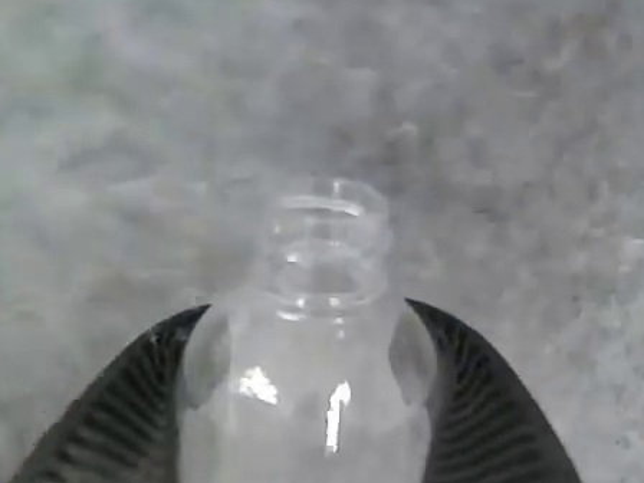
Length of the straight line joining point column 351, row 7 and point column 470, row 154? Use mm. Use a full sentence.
The estimated distance from point column 470, row 154 to point column 351, row 7 is 57 mm.
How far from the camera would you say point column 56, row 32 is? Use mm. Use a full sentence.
Along the camera's viewing axis, point column 56, row 32 is 174 mm out.
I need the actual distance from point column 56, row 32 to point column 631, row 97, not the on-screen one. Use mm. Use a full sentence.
The straight-line distance between point column 56, row 32 and point column 631, row 97 is 170 mm.
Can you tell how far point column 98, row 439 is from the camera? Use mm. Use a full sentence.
Point column 98, row 439 appears at a camera distance of 91 mm.
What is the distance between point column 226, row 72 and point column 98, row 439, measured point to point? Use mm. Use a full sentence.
The Euclidean distance from point column 226, row 72 to point column 98, row 439 measures 117 mm.
